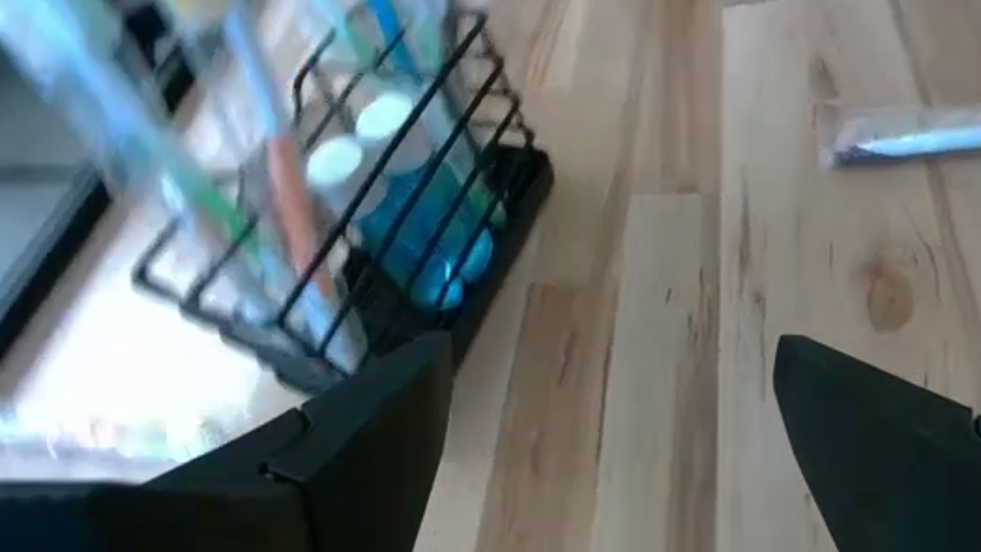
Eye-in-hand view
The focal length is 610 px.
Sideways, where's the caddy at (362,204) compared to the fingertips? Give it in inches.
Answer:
3.2 inches to the left.
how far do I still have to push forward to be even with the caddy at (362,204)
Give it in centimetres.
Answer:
Something like 11.5 centimetres.
